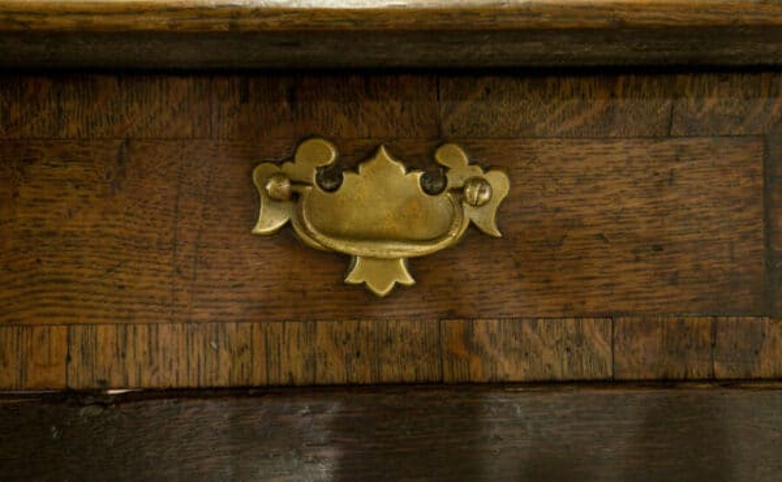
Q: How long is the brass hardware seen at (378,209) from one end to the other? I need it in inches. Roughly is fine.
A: 3in
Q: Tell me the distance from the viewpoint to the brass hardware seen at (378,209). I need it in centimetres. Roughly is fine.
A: 41cm
